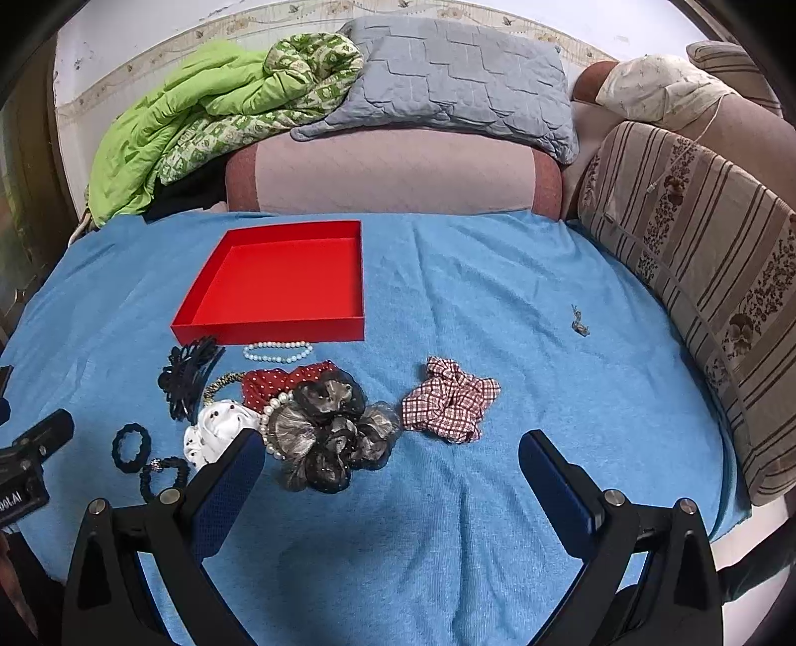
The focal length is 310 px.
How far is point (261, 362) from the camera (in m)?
0.310
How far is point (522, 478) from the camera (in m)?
0.229
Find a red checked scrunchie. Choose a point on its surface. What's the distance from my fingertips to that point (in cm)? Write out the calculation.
Where the fingertips would meet: at (395, 427), depth ≈ 12.9 cm
Red checked scrunchie: at (450, 400), depth ≈ 25.9 cm
Ahead = object depth - fingertip depth = 25.9 - 12.9 = 13.0 cm
Right of the fingertips ≈ 4.9 cm
Down from the fingertips ≈ 1.3 cm
Distance = √(ahead² + right² + down²) = √(13.0² + 4.9² + 1.3²) = 14.0 cm
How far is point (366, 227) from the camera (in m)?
0.534
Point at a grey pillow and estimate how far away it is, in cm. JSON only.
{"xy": [448, 85], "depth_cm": 46.9}
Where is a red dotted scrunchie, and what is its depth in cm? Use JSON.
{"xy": [284, 380], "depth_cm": 26.8}
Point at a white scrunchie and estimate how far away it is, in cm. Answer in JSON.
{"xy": [217, 430], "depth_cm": 18.9}
